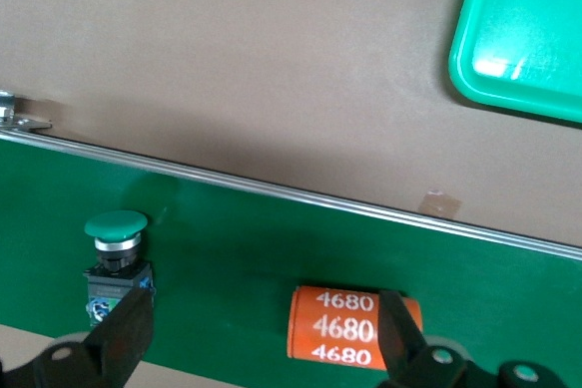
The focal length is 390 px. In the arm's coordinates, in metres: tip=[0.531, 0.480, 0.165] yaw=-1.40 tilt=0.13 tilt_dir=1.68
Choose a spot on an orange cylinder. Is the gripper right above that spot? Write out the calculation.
Orange cylinder: pixel (346, 324)
Spot straight below the gripper: (295, 232)
Error right in the picture ≈ 0.035 m
Error up in the picture ≈ -0.051 m
Picture right, in the arm's axes = (cos(yaw), sin(yaw)) = (cos(-1.40), sin(-1.40)) = (0.170, -0.985)
Picture up, in the arm's axes = (-sin(yaw), cos(yaw)) = (0.985, 0.170)
Move = error right * picture right + error up * picture up = 0.035 * (0.170, -0.985) + (-0.051) * (0.985, 0.170) = (-0.044, -0.043) m
Target = tip + move = (0.531, 0.480) + (-0.044, -0.043) = (0.487, 0.437) m
Length of the move = sqrt((-0.044)^2 + (-0.043)^2) = 0.062 m
Lined up (within 0.02 m)? 0.062 >= 0.02, so no
